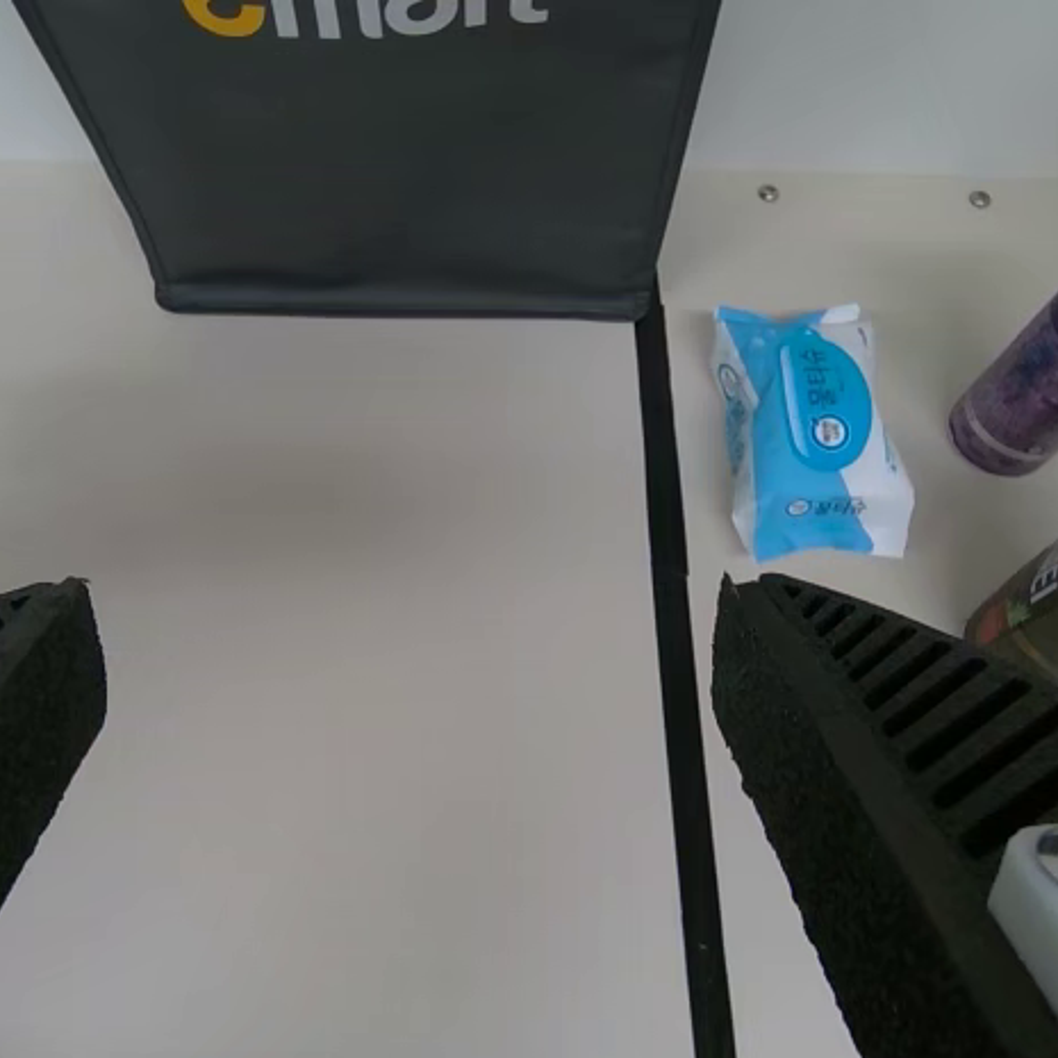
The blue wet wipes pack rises 6.0 centimetres from the work surface.
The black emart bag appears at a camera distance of 44.0 centimetres.
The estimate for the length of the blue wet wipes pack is 12.8 centimetres.
